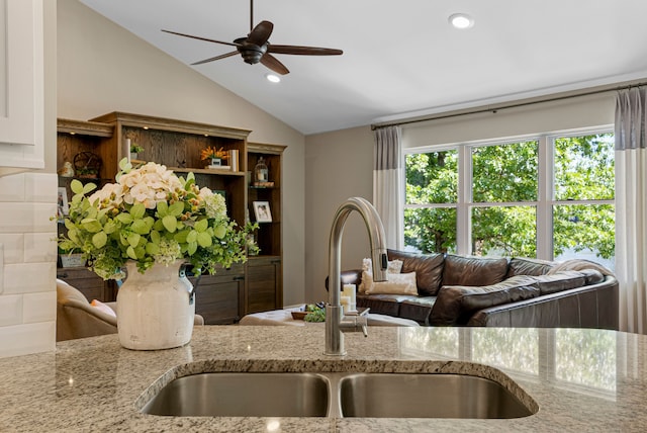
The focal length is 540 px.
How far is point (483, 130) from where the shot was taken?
233 inches

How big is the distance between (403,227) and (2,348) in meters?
5.67

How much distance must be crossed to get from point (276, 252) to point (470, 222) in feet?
8.13

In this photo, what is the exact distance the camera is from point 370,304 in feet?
17.9

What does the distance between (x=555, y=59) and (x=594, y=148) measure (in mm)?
1016

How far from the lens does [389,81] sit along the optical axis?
576 cm

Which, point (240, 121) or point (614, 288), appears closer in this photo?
point (614, 288)

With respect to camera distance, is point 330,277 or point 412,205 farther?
point 412,205

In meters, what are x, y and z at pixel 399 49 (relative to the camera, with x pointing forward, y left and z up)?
(5.07, -0.71, 1.57)

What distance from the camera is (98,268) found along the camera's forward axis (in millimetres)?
1298

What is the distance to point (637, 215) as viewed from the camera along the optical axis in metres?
4.73

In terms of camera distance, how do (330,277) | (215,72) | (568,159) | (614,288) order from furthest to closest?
(215,72) > (568,159) > (614,288) > (330,277)

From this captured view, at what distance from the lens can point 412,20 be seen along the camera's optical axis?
4.60 metres

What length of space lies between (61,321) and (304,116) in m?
4.83

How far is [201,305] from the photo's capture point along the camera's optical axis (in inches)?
233

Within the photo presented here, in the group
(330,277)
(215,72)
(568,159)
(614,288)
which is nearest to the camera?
(330,277)

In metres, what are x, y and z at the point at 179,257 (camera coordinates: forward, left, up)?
(1.31, 0.35, -0.10)

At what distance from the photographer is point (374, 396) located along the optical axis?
125 cm

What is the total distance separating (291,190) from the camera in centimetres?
767

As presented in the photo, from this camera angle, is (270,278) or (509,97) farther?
(270,278)

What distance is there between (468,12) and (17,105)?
13.0 feet

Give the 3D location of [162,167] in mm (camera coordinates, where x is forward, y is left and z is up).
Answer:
(1344, 400, 122)

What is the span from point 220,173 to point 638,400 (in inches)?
218
